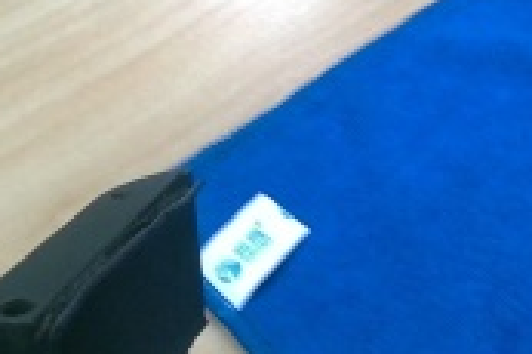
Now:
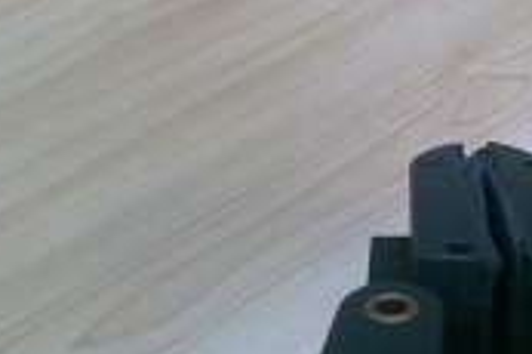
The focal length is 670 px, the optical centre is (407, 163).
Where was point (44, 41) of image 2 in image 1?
out of view
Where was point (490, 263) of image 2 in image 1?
on the gripper
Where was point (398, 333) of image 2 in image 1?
on the gripper
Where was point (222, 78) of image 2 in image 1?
out of view
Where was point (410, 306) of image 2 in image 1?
on the gripper
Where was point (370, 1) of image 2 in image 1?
out of view
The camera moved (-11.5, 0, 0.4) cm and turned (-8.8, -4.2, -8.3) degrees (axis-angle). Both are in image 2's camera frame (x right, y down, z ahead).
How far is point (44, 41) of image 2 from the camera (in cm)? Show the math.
Match in image 1: out of view, so can't triangulate
Depth by eye ≈ 21.6 cm
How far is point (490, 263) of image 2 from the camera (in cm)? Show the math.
Match in image 1: it moves with the camera, so can't triangulate
Depth by eye ≈ 8.2 cm
